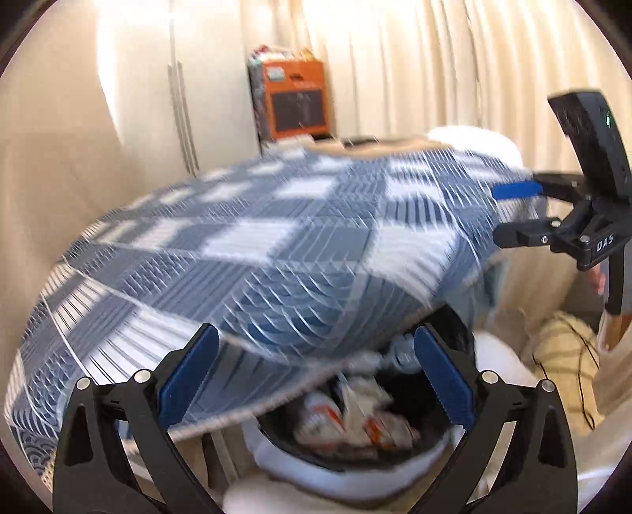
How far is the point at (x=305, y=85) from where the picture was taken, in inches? 50.2 in.
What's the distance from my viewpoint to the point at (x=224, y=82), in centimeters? 122.2 cm.
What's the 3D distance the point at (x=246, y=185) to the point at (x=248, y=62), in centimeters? 151.9 cm.
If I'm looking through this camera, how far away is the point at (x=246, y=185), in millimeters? 407 mm.
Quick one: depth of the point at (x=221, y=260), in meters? 0.202 m.
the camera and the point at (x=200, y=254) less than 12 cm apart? Nope.
